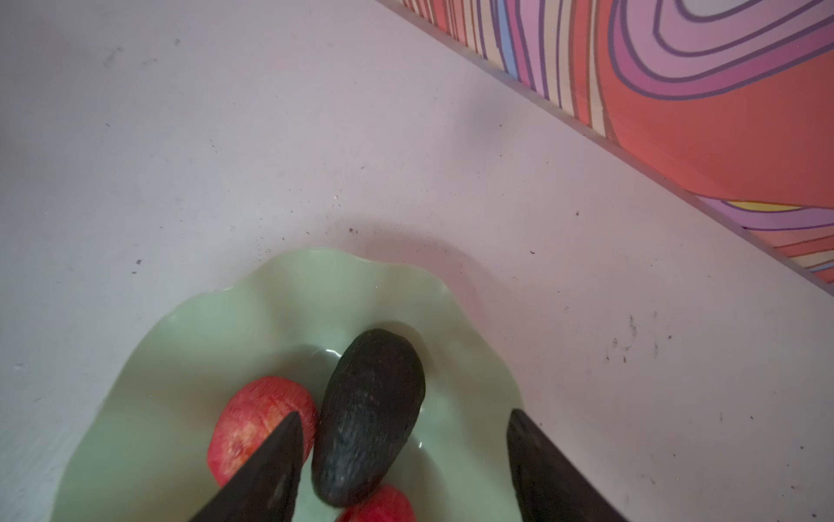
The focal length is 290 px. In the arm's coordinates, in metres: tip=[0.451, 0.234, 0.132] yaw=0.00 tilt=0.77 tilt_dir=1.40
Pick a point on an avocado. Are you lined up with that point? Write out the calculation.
Avocado: at (369, 416)
Where the gripper would land if it went straight down: (383, 395)
Gap right in the picture ≈ -0.007 m
Gap up in the picture ≈ -0.009 m
Picture right, in the arm's axes = (cos(yaw), sin(yaw)) = (cos(0.00), sin(0.00)) = (1.000, 0.000)
Picture up, in the arm's axes = (-sin(yaw), cos(yaw)) = (0.000, 1.000)
Move = gap right · picture right + gap up · picture up = -0.007 · (1.000, 0.000) + (-0.009) · (0.000, 1.000) = (-0.007, -0.009) m
Goal = tip + move = (0.451, 0.234) + (-0.007, -0.009) = (0.444, 0.225) m
Length of the move = √((-0.007)² + (-0.009)²) = 0.011 m
Lined up (within 0.02 m)? 0.011 < 0.02, so yes
